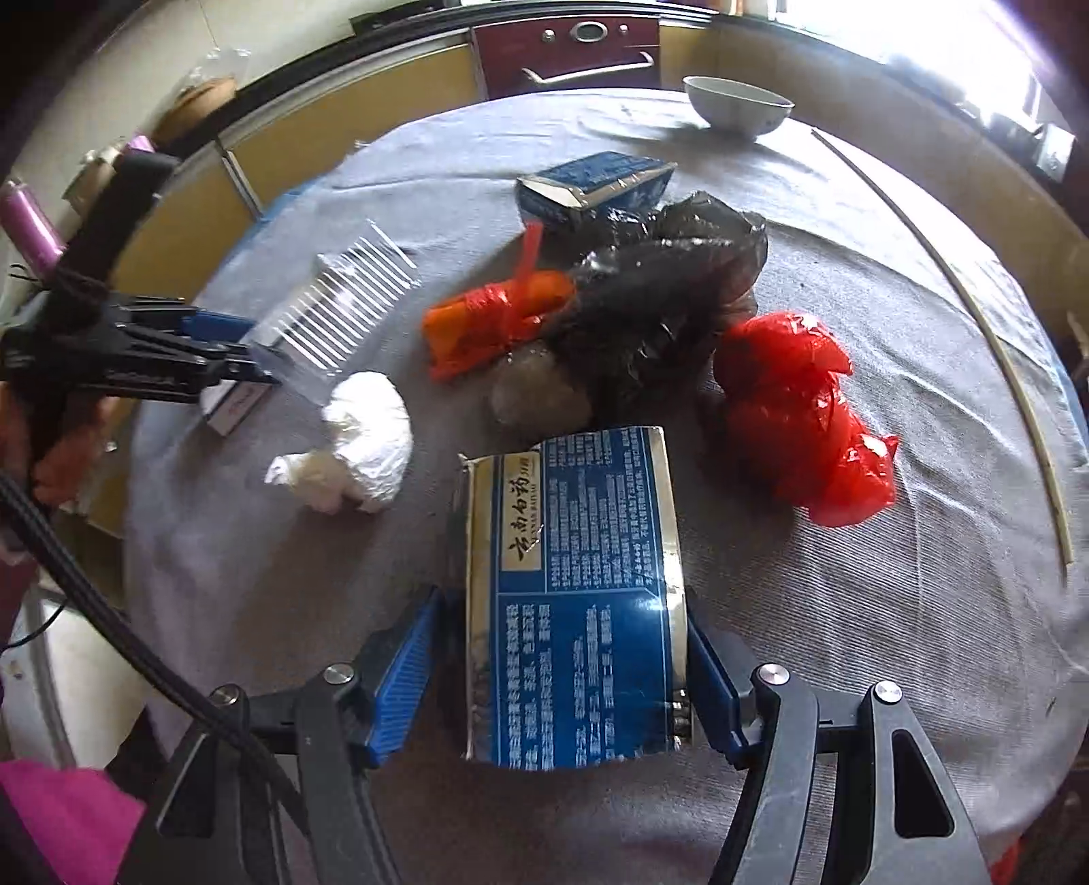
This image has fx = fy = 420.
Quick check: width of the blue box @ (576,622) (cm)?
5 cm.
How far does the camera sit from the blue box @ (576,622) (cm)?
9 cm.
